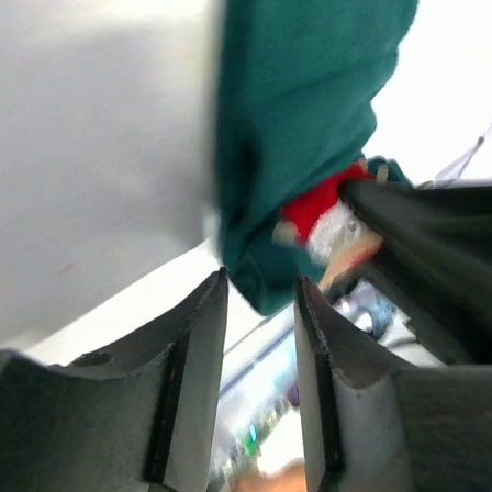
Q: Does the dark-teal fabric sock lie left or right of the jaws?
A: right
Q: How much more forward travel do the fingers need to be level with the dark-teal fabric sock?
A: 3.6cm
